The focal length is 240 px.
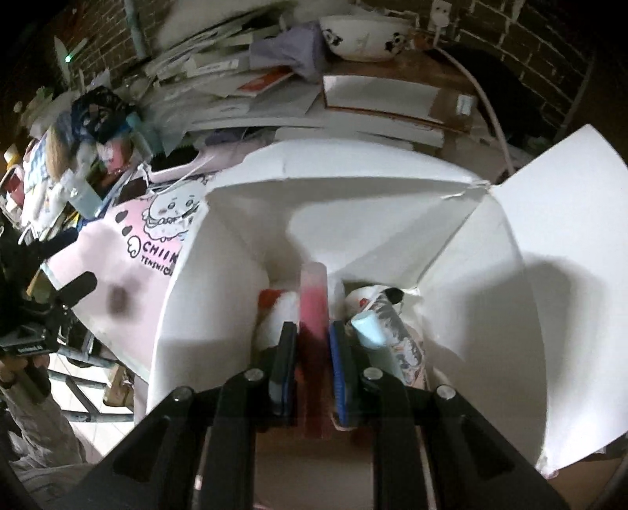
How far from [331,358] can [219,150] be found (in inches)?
11.84

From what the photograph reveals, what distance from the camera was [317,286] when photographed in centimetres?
13.9

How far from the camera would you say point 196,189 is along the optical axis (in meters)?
0.27

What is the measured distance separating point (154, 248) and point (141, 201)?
0.308ft

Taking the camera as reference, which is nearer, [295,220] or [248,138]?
[295,220]

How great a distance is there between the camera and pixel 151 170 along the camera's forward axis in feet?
0.90

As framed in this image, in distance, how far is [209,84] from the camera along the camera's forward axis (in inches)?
8.63

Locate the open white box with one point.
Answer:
[491,275]

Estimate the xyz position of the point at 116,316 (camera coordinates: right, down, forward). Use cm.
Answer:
(-22.9, 5.6, 20.2)

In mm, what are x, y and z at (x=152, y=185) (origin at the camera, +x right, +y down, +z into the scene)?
(-237, -121, 278)

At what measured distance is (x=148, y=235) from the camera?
0.25m

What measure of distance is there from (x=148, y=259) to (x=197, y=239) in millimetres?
175

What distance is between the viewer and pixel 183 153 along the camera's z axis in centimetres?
28.0

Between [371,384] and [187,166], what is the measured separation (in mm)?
329

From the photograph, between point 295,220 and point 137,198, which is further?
point 137,198

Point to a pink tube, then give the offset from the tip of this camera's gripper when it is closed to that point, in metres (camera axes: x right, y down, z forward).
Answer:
(313,298), offset (-0.002, -0.019, 0.005)

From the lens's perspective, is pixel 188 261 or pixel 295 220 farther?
pixel 295 220

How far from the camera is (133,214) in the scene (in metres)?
0.26

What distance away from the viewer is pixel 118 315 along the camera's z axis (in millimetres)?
203
